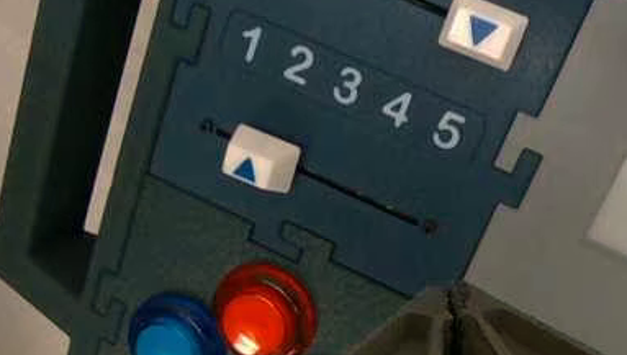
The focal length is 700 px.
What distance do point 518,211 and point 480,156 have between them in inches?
0.72

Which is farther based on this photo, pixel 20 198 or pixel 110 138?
pixel 110 138

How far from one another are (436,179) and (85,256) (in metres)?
0.132

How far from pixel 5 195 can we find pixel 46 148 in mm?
24

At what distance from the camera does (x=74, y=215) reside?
0.257 m

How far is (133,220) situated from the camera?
0.740 ft

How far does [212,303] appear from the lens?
0.729 feet

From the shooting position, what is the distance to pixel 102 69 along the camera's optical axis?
23.5cm

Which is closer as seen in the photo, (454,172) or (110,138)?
(454,172)

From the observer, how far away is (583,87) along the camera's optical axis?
0.170 m

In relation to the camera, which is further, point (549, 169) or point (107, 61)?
point (107, 61)

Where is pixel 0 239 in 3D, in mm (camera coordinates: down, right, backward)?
(21, -102, -247)

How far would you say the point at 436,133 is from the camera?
0.609 feet

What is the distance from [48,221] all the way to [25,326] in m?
0.149

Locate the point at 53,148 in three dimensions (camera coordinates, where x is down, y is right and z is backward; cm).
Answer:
(-0.9, -8.0, -23.2)

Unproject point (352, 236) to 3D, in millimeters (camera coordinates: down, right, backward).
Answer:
(17, 12, -201)

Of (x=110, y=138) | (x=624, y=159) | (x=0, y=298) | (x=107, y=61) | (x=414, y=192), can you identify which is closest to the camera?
(x=624, y=159)

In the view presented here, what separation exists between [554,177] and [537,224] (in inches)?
0.55

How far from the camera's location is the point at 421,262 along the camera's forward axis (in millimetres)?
196

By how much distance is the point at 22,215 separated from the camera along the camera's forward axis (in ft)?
0.790

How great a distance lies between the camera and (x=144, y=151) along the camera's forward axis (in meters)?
0.218

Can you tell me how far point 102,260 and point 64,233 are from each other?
0.030 metres

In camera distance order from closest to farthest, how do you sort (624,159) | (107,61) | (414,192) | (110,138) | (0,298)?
(624,159)
(414,192)
(107,61)
(110,138)
(0,298)
